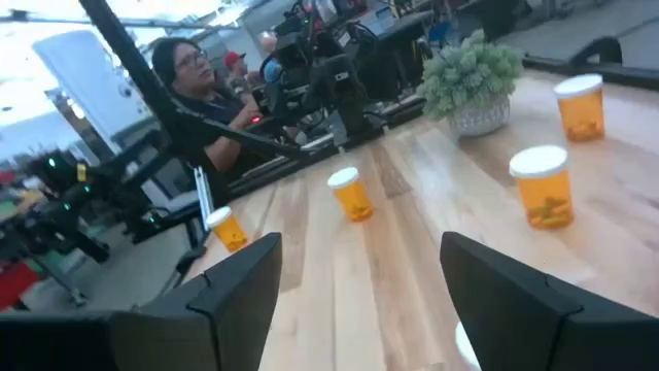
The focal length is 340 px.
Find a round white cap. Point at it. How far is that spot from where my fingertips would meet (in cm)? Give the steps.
Where the fingertips would meet: at (363, 245), depth: about 10.9 cm
Round white cap: at (346, 175), depth: about 45.3 cm
Forward = object depth - fingertip depth = 45.3 - 10.9 = 34.4 cm
Right of the fingertips: about 1.0 cm
Down from the fingertips: about -3.5 cm
Distance = sqrt(forward^2 + right^2 + down^2) = sqrt(34.4^2 + 1.0^2 + (-3.5)^2) = 34.6 cm
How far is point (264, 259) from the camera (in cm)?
8.5
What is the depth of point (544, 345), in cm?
6.2
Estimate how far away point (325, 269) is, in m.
0.408
